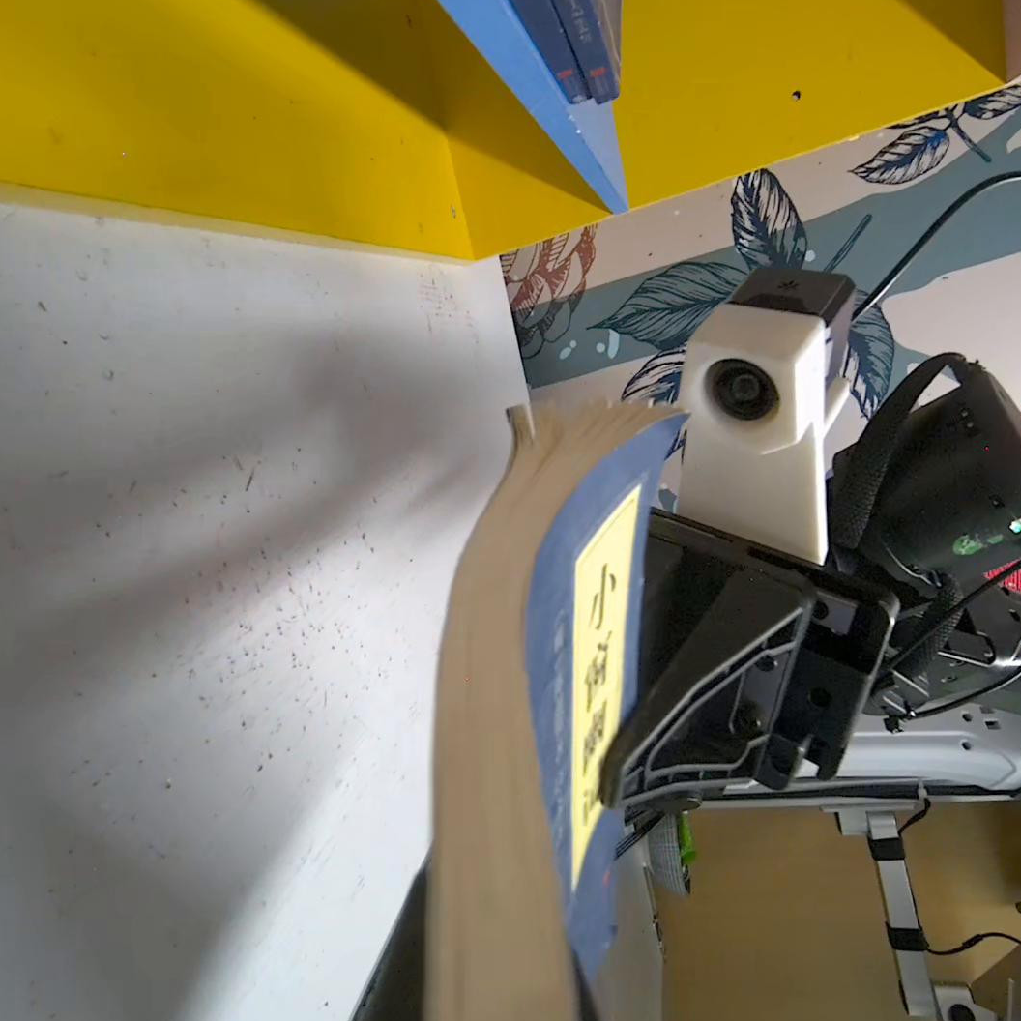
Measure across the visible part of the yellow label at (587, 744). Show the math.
Actual size ≈ 8.1 cm
Endpoints: (575, 883), (609, 515)
Apparent size = √((609 - 575)² + (883 - 515)²) = 370 px
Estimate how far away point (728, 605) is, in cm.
19.1
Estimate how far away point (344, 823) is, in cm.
28.7
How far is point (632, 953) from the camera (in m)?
0.760
